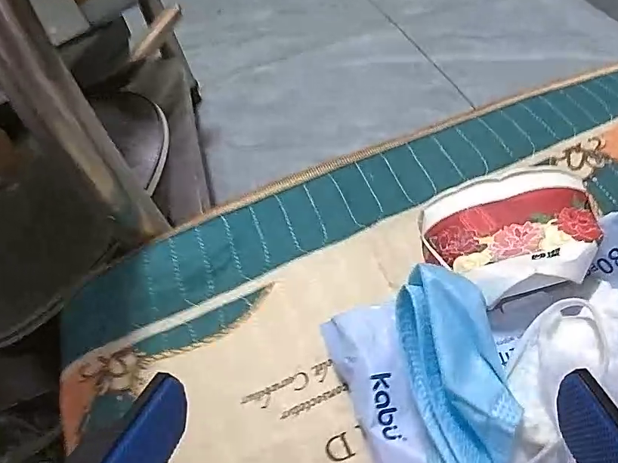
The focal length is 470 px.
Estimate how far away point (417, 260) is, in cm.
26.0
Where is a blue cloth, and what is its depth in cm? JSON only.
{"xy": [458, 384], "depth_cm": 15.5}
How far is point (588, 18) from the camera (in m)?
0.804
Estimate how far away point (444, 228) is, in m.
0.236
